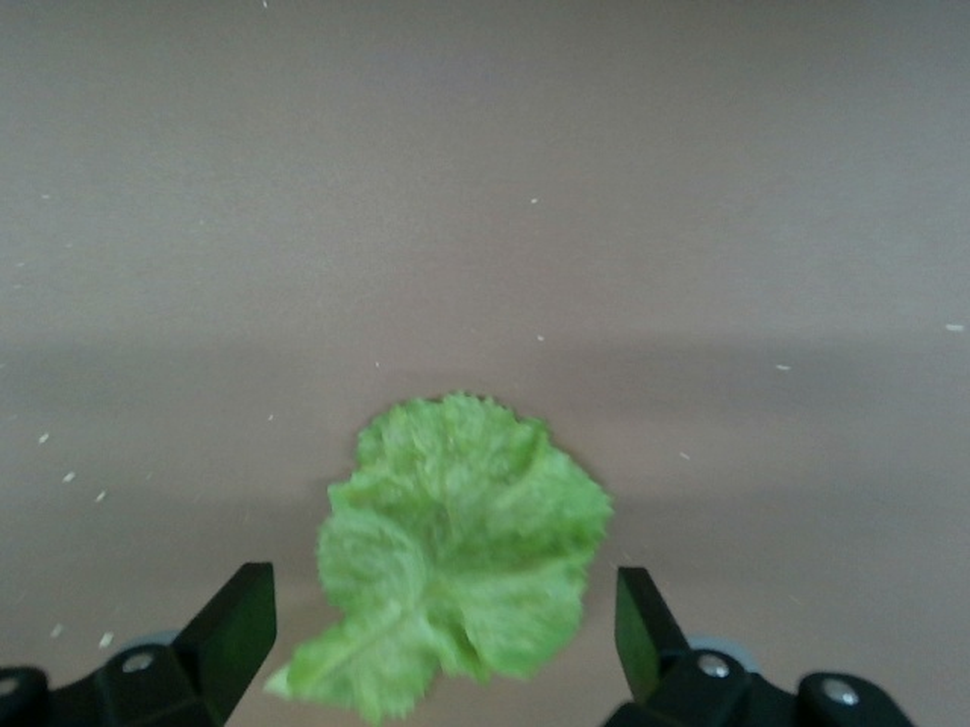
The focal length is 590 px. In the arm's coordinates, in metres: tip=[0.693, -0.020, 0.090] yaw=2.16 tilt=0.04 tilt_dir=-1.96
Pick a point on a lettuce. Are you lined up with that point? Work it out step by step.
Lettuce: pixel (455, 562)
Where the gripper would land: (465, 491)
Offset right in the image ≈ -0.004 m
Offset up in the image ≈ -0.032 m
Image right, in the arm's axes = (cos(yaw), sin(yaw)) = (cos(2.16), sin(2.16)) = (-0.556, 0.831)
Image up, in the arm's axes = (-sin(yaw), cos(yaw)) = (-0.831, -0.556)
Move = offset right * image right + offset up * image up = -0.004 * (-0.556, 0.831) + (-0.032) * (-0.831, -0.556) = (0.029, 0.014) m
Target = tip + move = (0.693, -0.020) + (0.029, 0.014) = (0.722, -0.006) m
Distance to move = sqrt(0.029^2 + 0.014^2) = 0.032 m
Lined up (within 0.02 m)? 0.032 >= 0.02, so no
